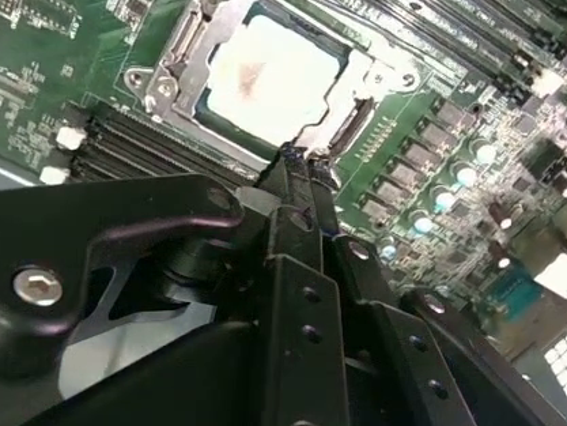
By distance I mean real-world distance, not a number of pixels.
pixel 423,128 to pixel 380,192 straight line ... 3 centimeters
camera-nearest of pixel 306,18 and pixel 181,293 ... pixel 181,293
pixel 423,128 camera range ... 22 centimeters
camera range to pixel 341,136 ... 23 centimeters
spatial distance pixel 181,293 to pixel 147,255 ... 1 centimeter
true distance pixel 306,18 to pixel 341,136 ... 5 centimeters
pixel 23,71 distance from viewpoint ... 21 centimeters
